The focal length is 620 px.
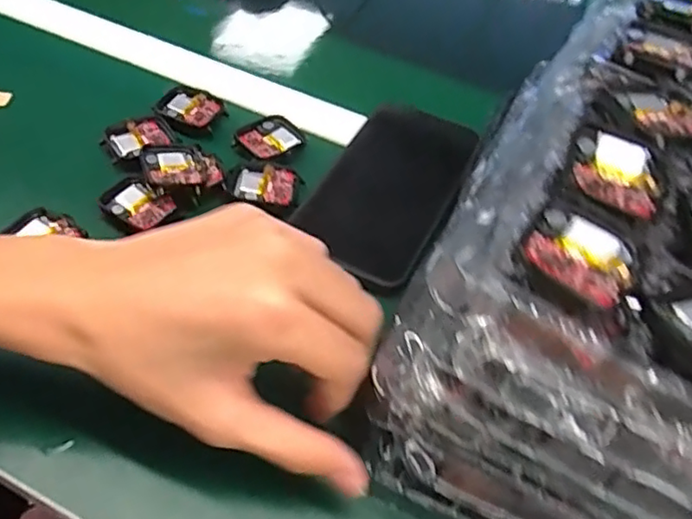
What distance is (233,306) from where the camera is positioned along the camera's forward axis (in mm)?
216

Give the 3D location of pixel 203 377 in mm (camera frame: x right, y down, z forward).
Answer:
(-55, 45, 229)

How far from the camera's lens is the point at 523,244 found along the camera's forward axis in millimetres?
210

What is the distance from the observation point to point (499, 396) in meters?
0.197

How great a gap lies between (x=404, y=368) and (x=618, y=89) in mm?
157

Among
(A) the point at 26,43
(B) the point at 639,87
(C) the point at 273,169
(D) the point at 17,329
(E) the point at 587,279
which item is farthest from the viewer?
(A) the point at 26,43

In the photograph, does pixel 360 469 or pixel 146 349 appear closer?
pixel 146 349

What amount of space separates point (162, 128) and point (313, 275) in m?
0.235

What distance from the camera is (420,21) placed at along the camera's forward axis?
1.103m

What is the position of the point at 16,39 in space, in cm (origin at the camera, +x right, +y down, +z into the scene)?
(-26.0, -17.4, 47.2)

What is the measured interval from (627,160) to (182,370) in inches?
7.44

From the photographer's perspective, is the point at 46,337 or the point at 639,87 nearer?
the point at 46,337

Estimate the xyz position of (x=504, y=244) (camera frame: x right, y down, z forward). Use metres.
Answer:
(0.051, -0.004, 0.212)

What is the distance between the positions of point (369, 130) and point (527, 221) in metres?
0.241

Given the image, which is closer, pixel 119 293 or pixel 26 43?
pixel 119 293

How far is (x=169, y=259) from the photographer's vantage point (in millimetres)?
239

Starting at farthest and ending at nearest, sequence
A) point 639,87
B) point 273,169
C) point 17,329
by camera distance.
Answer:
point 273,169 → point 639,87 → point 17,329

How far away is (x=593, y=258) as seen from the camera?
8.50 inches

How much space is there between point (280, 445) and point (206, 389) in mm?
39

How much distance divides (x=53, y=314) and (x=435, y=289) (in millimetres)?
145

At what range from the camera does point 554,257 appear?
0.210 metres

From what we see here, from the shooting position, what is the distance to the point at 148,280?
233mm

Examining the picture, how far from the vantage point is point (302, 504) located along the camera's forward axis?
0.917 feet
